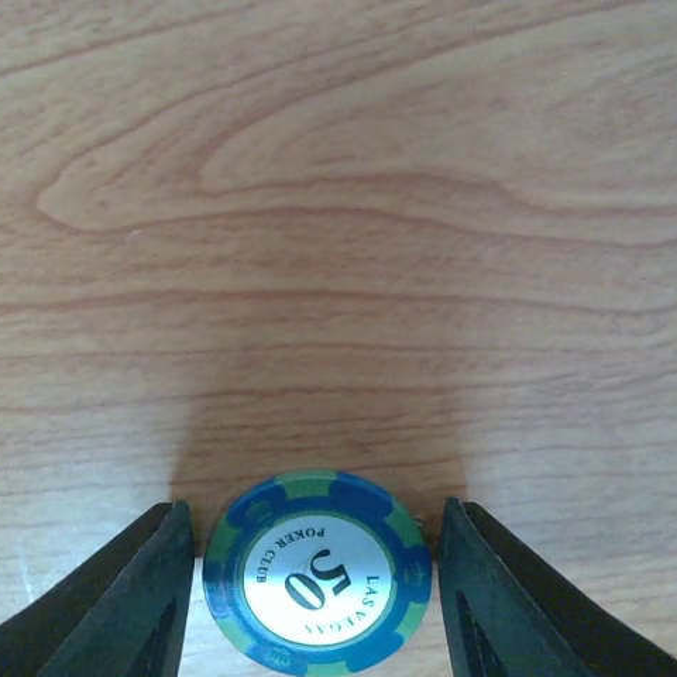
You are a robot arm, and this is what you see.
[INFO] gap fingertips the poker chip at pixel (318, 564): 0.6 centimetres
